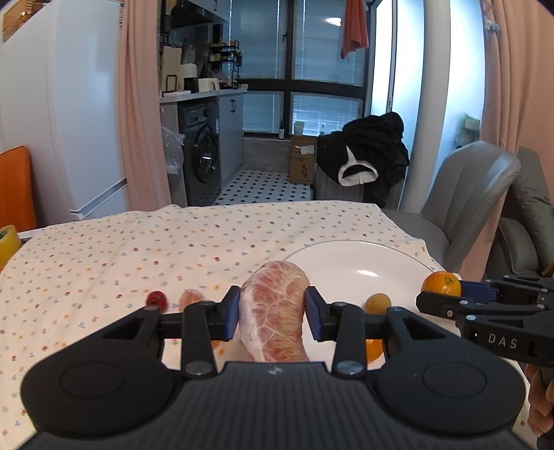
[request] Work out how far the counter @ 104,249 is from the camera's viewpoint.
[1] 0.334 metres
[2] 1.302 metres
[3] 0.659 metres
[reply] [1]
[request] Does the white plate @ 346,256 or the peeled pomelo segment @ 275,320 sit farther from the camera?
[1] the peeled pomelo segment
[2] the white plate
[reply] [2]
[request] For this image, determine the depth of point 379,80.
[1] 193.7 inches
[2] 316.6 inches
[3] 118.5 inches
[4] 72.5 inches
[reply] [4]
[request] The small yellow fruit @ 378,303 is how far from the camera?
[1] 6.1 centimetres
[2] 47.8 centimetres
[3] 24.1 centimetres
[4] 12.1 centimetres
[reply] [3]
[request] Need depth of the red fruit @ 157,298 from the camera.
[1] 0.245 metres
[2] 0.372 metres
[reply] [1]
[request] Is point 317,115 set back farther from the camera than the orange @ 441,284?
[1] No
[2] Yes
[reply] [2]
